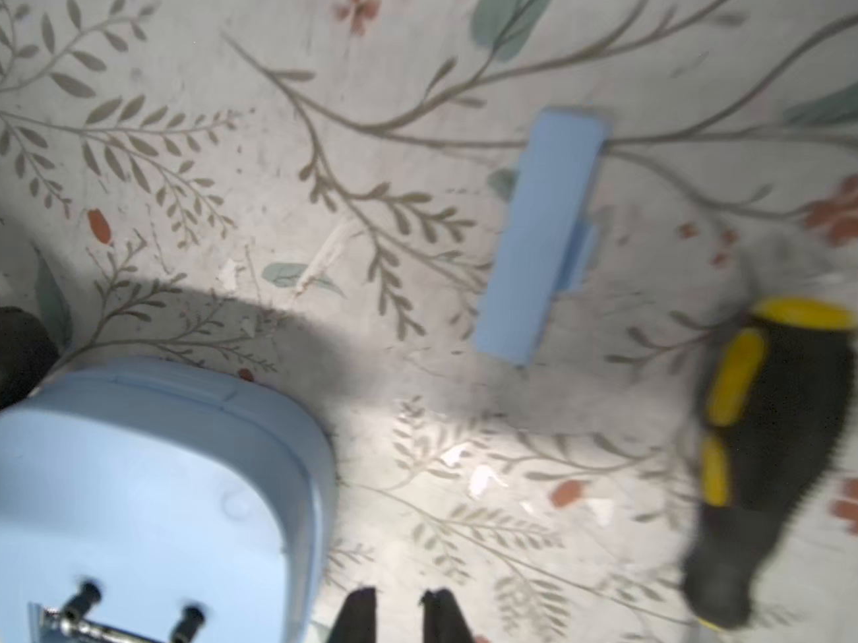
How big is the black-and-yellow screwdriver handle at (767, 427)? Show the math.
Physical size ≈ 8.4 cm
Edges: (696, 614), (817, 300)
Size in the image = sqrt((817 - 696)^2 + (614 - 300)^2) = 337 px
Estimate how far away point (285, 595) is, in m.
0.113
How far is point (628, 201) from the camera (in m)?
0.110
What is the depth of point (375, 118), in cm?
11.3
